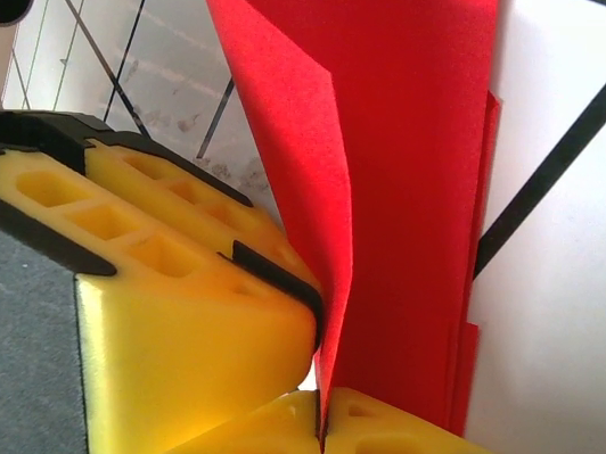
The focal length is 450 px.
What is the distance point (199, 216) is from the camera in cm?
9.5

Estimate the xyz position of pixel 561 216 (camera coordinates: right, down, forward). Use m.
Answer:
(0.041, -0.002, 0.070)

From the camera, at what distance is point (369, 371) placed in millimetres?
91

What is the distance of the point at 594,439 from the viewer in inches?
2.47

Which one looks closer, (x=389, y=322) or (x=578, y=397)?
(x=578, y=397)

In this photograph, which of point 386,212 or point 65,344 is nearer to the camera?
point 65,344

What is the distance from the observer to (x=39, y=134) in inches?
4.07

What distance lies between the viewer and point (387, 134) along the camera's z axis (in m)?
0.09

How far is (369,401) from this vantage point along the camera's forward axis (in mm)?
81

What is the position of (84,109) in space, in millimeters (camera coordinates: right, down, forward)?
(-125, -67, 262)

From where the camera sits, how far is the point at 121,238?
73mm

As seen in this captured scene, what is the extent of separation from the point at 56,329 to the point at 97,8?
25.8 cm

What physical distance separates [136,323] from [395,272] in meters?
0.05

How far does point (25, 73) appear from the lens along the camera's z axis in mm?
403

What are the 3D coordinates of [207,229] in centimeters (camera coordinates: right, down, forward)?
(-2.0, 0.1, 9.3)

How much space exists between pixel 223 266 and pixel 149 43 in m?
0.16

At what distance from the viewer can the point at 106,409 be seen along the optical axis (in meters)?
0.06

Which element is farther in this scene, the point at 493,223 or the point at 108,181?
the point at 108,181

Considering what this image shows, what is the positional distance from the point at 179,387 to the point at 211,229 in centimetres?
3.4

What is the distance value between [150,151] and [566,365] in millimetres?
101
